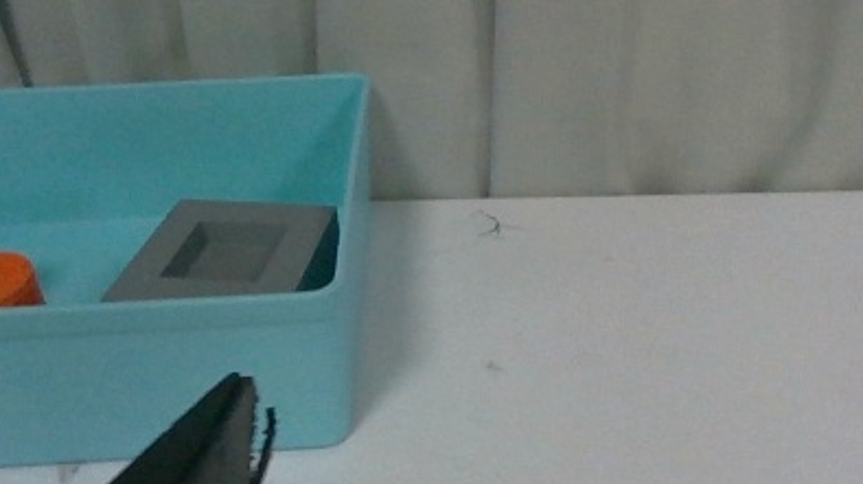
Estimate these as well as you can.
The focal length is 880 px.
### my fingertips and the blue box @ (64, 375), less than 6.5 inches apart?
No

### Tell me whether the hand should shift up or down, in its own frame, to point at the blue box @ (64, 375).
Down

